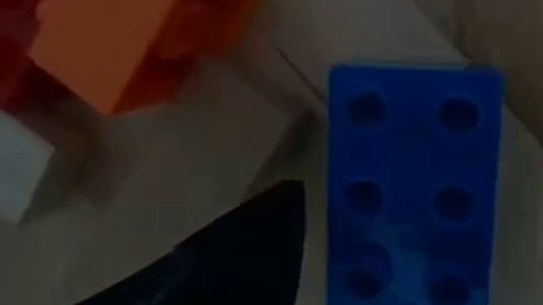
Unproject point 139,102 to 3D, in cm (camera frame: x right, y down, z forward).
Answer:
(-2.4, -0.9, 10.8)

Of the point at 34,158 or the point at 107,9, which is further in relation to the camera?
the point at 34,158

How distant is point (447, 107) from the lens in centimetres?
9.5

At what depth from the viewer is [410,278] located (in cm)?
10.5

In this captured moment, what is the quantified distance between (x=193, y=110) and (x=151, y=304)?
0.197 feet

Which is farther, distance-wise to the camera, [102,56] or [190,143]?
[190,143]

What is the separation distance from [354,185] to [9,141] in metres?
0.078

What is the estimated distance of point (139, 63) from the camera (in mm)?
99

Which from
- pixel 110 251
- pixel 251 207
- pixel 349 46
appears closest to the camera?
pixel 251 207

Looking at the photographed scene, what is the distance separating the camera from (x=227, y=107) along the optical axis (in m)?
0.117

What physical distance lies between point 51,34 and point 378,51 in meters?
0.061

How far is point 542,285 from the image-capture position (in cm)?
11.5

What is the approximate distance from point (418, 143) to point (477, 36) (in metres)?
0.028

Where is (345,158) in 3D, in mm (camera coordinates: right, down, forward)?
(14, 1, 104)

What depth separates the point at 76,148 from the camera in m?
0.137

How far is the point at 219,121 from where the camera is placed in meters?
0.118

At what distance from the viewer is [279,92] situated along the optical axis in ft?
0.407

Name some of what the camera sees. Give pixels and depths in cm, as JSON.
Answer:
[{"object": "blue brick", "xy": [410, 226], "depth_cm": 10.3}]
